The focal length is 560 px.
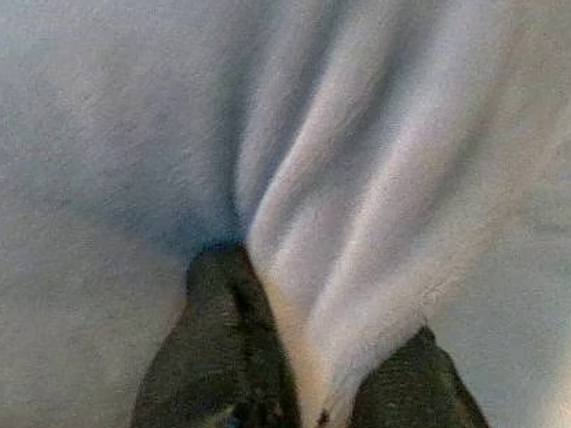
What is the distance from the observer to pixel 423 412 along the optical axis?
0.206ft

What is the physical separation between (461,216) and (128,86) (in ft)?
0.167

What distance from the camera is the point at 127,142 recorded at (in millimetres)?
86

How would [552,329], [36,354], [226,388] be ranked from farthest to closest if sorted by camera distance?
[552,329] > [36,354] > [226,388]

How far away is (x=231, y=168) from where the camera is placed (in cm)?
8.8

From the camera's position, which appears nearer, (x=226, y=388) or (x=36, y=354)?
(x=226, y=388)

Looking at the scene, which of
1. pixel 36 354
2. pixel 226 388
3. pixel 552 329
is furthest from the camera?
pixel 552 329

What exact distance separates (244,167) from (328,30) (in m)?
0.024

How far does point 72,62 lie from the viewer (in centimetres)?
8.1

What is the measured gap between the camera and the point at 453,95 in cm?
7.1

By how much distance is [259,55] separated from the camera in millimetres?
79

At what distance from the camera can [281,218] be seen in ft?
0.265

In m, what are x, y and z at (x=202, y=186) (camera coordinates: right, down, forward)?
(-0.014, -0.004, 0.090)

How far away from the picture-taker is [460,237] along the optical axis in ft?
0.242

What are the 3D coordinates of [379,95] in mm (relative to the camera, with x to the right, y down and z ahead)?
(12, -15, 73)

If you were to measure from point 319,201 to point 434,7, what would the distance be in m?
0.028

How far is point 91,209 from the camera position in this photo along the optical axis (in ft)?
0.296

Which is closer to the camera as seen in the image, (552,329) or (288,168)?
(288,168)

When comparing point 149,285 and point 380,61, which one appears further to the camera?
point 149,285

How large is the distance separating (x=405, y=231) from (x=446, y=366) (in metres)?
0.017

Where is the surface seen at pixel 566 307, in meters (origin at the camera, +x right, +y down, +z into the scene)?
(0.110, 0.037, 0.226)
